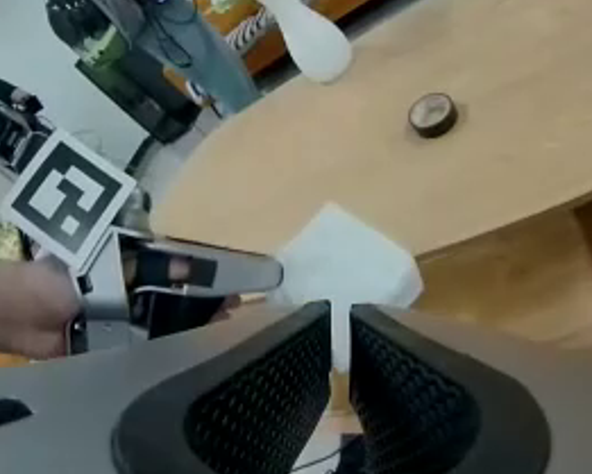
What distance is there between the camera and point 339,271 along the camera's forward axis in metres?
0.271

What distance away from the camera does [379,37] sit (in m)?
0.541

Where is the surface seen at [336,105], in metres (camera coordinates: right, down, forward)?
(0.065, -0.212, 0.528)

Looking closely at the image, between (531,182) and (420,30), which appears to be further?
(420,30)

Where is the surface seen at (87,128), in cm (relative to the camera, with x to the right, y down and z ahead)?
(-199.6, -91.9, 292.8)

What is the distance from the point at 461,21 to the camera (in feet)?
1.331

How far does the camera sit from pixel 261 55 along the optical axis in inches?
71.57

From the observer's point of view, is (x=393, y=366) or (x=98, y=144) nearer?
(x=393, y=366)

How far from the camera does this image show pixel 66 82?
2760 millimetres

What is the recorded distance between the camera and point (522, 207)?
252mm

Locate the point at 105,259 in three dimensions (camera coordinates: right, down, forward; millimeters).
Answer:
(-113, 17, 201)

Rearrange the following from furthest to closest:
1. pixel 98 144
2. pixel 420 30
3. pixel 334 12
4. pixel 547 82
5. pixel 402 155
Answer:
pixel 98 144
pixel 334 12
pixel 420 30
pixel 402 155
pixel 547 82

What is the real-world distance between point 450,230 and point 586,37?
269mm

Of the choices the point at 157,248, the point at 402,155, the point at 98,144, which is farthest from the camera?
the point at 98,144

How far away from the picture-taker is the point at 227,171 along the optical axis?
26.71 inches

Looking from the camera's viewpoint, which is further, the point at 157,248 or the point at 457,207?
the point at 457,207

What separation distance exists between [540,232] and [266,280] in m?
0.296

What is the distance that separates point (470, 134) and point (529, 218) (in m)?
0.118

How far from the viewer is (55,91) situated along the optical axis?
2.683 metres

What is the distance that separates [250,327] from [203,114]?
2.956 m

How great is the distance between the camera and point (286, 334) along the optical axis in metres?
0.098

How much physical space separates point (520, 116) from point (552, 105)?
3.4 centimetres

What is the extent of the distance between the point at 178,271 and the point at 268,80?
2.083 m
